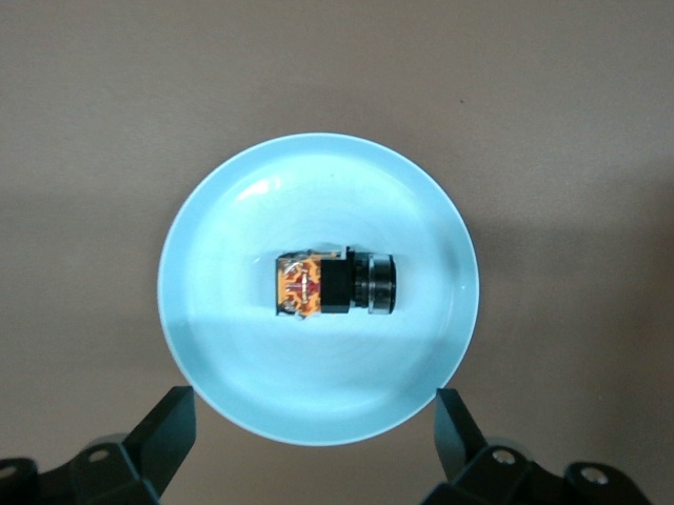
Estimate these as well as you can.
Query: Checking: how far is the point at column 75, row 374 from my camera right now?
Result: about 0.258 metres
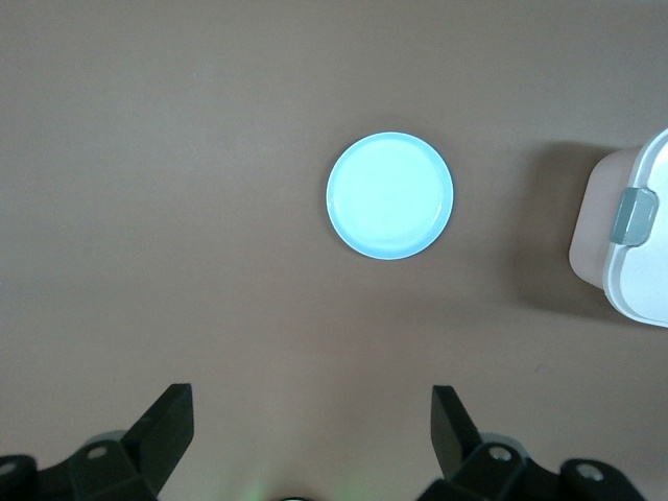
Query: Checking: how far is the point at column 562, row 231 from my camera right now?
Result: about 0.615 metres
